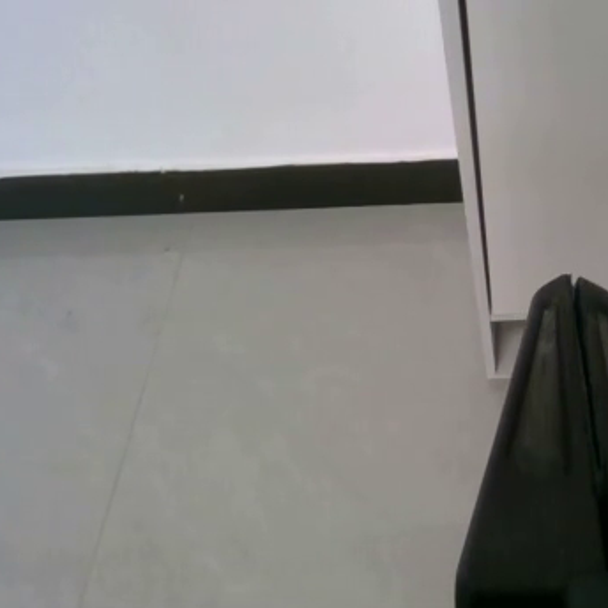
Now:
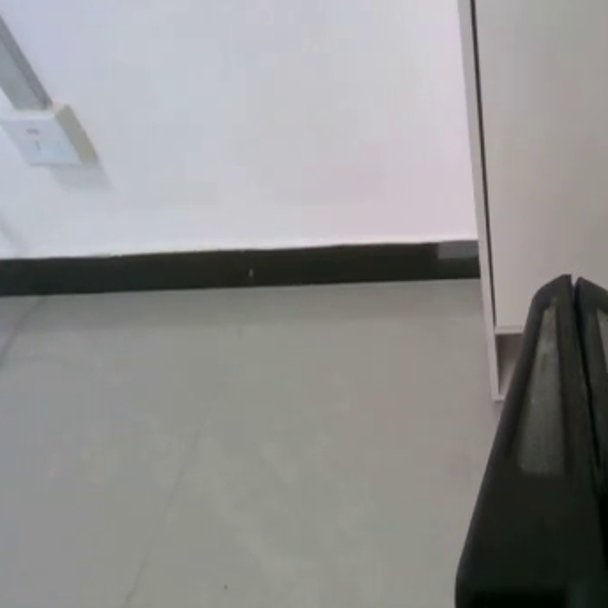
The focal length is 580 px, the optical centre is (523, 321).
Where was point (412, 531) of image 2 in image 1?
[395, 548]
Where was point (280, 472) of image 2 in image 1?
[234, 472]
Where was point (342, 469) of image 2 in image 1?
[308, 467]
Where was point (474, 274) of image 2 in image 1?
[464, 201]
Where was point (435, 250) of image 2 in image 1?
[414, 171]
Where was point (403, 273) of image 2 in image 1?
[375, 198]
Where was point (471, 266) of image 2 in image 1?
[459, 191]
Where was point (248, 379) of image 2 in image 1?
[188, 344]
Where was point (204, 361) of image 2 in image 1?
[132, 319]
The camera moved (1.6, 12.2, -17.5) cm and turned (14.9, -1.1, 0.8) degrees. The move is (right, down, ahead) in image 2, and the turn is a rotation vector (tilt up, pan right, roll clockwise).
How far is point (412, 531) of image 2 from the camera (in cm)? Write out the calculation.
In image 1: (395, 548)
Lens distortion: small
Corrected for the turn = (395, 548) rotated by (-14.9, 1.1, -0.8) degrees = (393, 747)
Shift in y = 747 - 531 = 216 px
Pixels from centre = 747 - 321 = 426 px
Depth = (focal length * move down - pixels from centre * move ahead) / shift = (580 * 12.2 - 426 * (-17.5)) / 216 = (7076 - (-7455)) / 216 = 14531 / 216 = 67.3 cm
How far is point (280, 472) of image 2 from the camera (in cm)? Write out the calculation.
In image 1: (234, 472)
Lens distortion: small
Corrected for the turn = (234, 472) rotated by (-14.9, 1.1, -0.8) degrees = (220, 651)
Shift in y = 651 - 472 = 179 px
Pixels from centre = 651 - 321 = 330 px
Depth = (focal length * move down - pixels from centre * move ahead) / shift = (580 * 12.2 - 330 * (-17.5)) / 179 = (7076 - (-5775)) / 179 = 12851 / 179 = 71.8 cm
